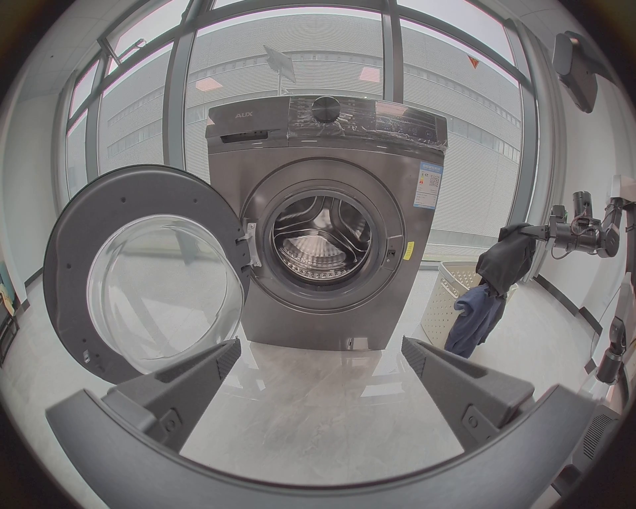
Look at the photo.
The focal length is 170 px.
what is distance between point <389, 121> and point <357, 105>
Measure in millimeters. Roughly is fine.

76mm

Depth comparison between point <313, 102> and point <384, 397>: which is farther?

point <384, 397>

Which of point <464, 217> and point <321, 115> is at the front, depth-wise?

point <321, 115>

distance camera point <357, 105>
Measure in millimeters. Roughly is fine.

294mm

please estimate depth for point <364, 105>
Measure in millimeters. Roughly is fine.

292mm

